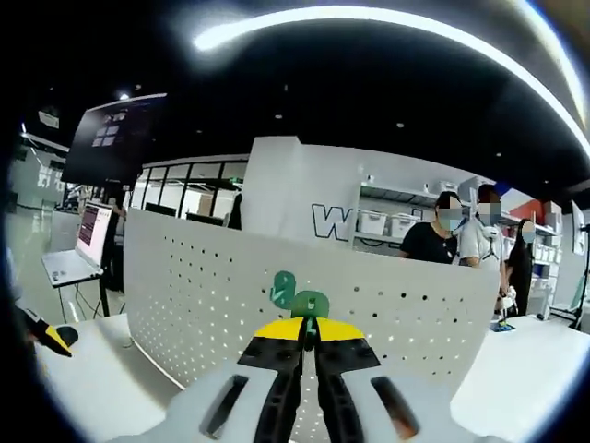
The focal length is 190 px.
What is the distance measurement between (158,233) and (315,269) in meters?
0.291

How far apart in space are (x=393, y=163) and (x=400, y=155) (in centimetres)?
20.0

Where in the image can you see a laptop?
[78, 249]

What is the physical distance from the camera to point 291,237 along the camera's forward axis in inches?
108.90

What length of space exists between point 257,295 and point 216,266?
7.1 cm

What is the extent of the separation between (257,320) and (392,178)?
282.4cm

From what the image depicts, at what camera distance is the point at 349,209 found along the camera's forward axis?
8.886 ft

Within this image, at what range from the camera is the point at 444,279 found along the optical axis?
0.549ft

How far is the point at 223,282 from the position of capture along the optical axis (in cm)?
23.1

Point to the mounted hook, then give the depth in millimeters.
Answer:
(283, 288), 209 millimeters

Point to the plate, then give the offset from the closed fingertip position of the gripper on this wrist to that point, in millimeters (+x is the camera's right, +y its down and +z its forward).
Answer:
(203, 286), offset (-158, 30, 112)

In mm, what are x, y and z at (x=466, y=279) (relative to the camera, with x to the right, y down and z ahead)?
(181, 60, 160)

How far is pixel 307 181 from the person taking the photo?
2.870m

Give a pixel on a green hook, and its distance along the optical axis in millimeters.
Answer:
[311,305], 120 millimeters

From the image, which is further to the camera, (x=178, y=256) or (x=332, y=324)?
(x=178, y=256)

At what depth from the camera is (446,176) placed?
237.3 centimetres

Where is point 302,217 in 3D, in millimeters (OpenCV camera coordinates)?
(-51, -128, 2839)

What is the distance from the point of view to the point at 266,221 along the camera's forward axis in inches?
109.04

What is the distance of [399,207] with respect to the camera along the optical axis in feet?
8.389

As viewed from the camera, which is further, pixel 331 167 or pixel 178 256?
pixel 331 167

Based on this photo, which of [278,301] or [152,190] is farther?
[152,190]
